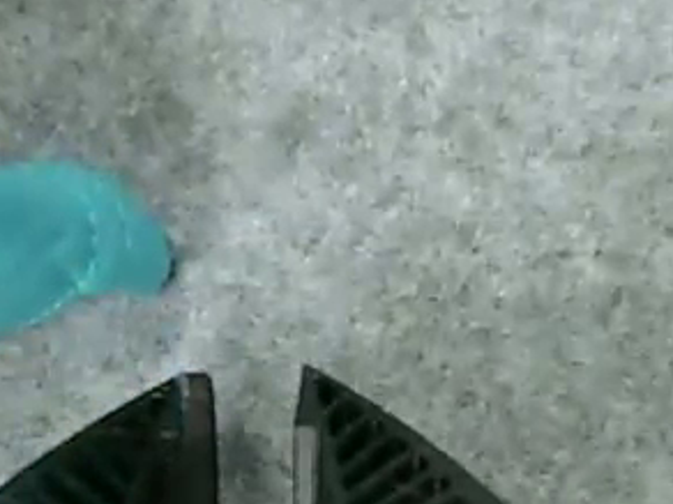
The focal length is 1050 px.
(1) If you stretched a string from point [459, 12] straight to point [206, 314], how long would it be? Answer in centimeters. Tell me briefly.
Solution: Around 4.7 centimetres.
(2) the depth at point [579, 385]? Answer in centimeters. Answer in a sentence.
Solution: Its depth is about 12.9 centimetres.
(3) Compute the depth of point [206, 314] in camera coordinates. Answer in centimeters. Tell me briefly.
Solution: Approximately 12.7 centimetres.
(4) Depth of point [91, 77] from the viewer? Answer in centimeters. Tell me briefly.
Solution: Looks like 12.5 centimetres.
